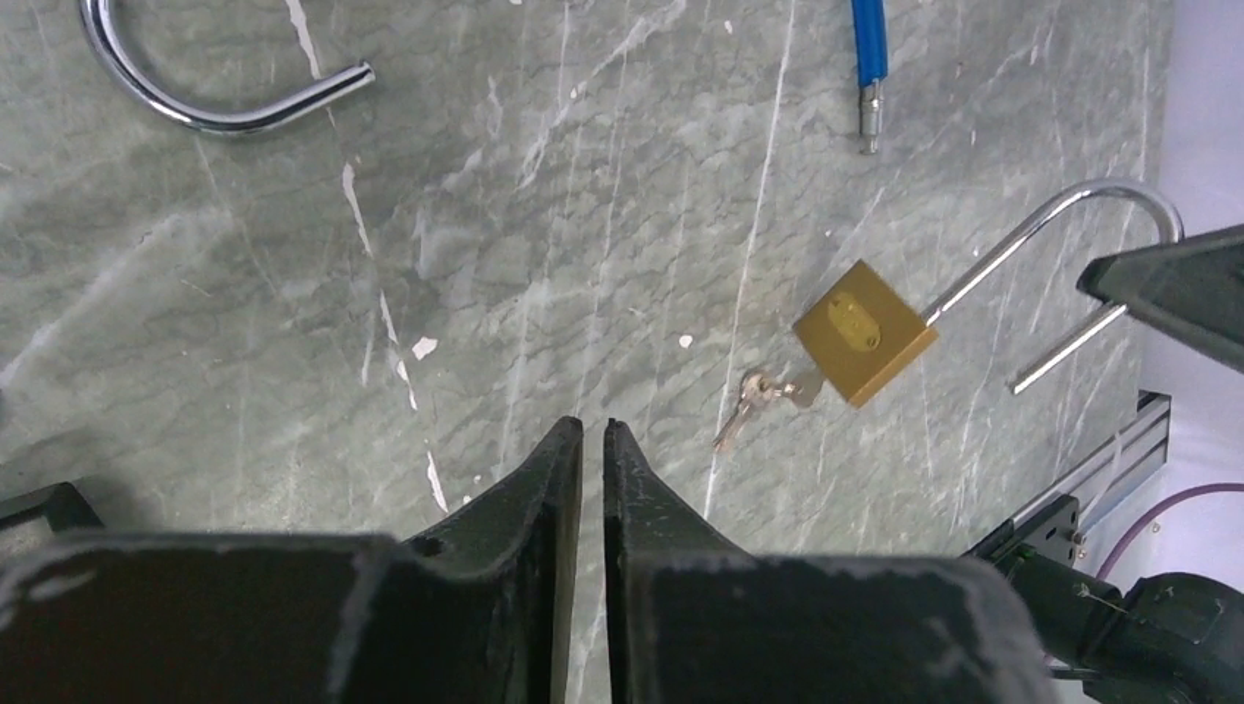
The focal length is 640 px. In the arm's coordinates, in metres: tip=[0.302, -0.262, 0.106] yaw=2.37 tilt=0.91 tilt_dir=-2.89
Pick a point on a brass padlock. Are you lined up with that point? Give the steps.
Brass padlock: at (861, 330)
Where the gripper would land if lowered straight down: (461, 372)
Error right in the image ≈ 0.155 m
Error up in the image ≈ 0.011 m
Image right, in the arm's axes = (cos(yaw), sin(yaw)) = (cos(2.37), sin(2.37)) = (-0.717, 0.697)
Image up, in the arm's axes = (-sin(yaw), cos(yaw)) = (-0.697, -0.717)
Move = error right · image right + error up · image up = 0.155 · (-0.717, 0.697) + 0.011 · (-0.697, -0.717) = (-0.119, 0.100) m
Target = tip + move = (0.302, -0.262) + (-0.119, 0.100) = (0.183, -0.162) m
Length of the move = √((-0.119)² + 0.100²) = 0.155 m
Lined up (within 0.02 m)? 0.155 ≥ 0.02, so no
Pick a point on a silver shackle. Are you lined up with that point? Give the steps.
Silver shackle: at (266, 118)
Where the gripper would land if lowered straight down: (461, 372)
Error right in the image ≈ -0.058 m
Error up in the image ≈ 0.078 m
Image right, in the arm's axes = (cos(yaw), sin(yaw)) = (cos(2.37), sin(2.37)) = (-0.717, 0.697)
Image up, in the arm's axes = (-sin(yaw), cos(yaw)) = (-0.697, -0.717)
Move = error right · image right + error up · image up = -0.058 · (-0.717, 0.697) + 0.078 · (-0.697, -0.717) = (-0.013, -0.096) m
Target = tip + move = (0.302, -0.262) + (-0.013, -0.096) = (0.289, -0.358) m
Length of the move = √((-0.013)² + (-0.096)²) = 0.097 m
Lined up (within 0.02 m)? 0.097 ≥ 0.02, so no
